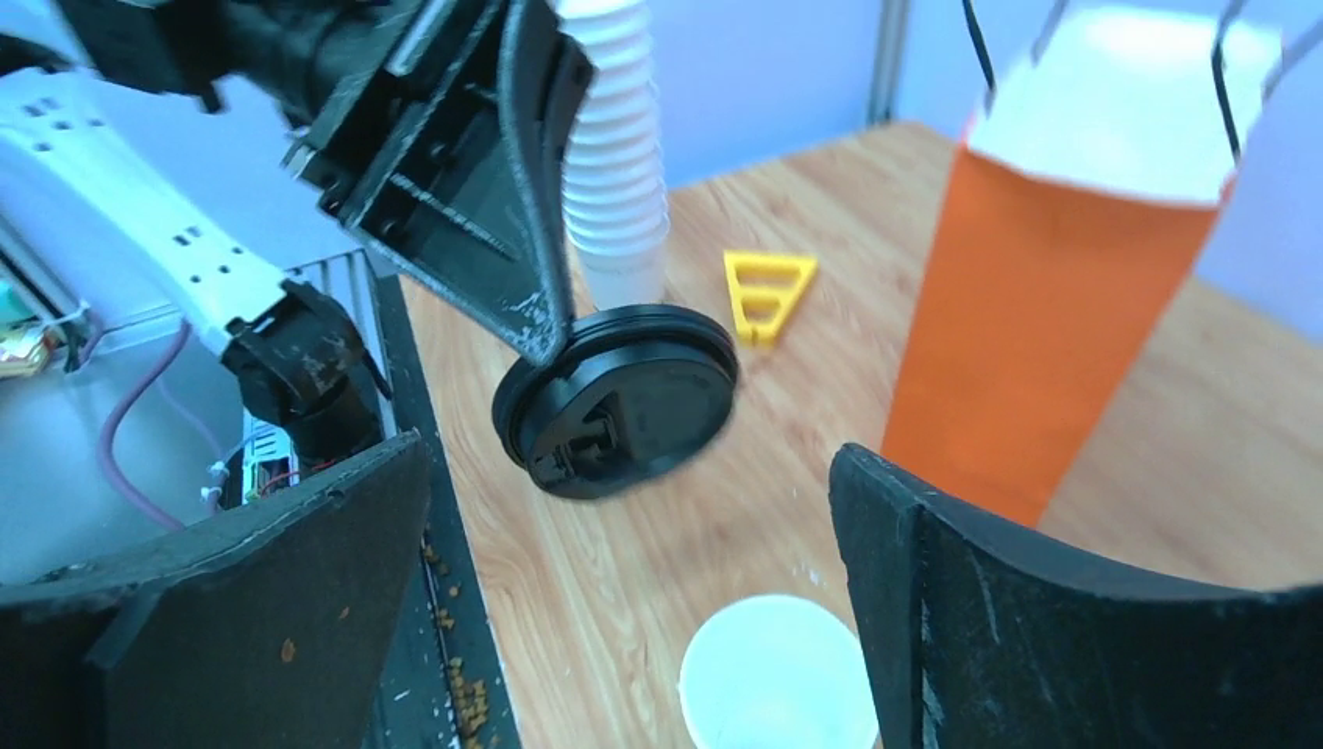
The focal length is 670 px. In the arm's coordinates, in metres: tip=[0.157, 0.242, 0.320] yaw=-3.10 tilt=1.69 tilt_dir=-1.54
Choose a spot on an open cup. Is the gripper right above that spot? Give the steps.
Open cup: at (777, 688)
Where the gripper would land: below the image
Error right in the image ≈ 0.046 m
Error up in the image ≈ 0.029 m
Image right, in the arm's axes = (cos(yaw), sin(yaw)) = (cos(-3.10), sin(-3.10)) = (-0.999, -0.042)
Image up, in the arm's axes = (-sin(yaw), cos(yaw)) = (0.042, -0.999)
Move = error right * image right + error up * image up = 0.046 * (-0.999, -0.042) + 0.029 * (0.042, -0.999) = (-0.045, -0.031) m
Target = tip + move = (0.157, 0.242) + (-0.045, -0.031) = (0.112, 0.211) m
Distance to move = sqrt((-0.045)^2 + (-0.031)^2) = 0.055 m
Lined up (within 0.02 m)? 0.055 >= 0.02, so no
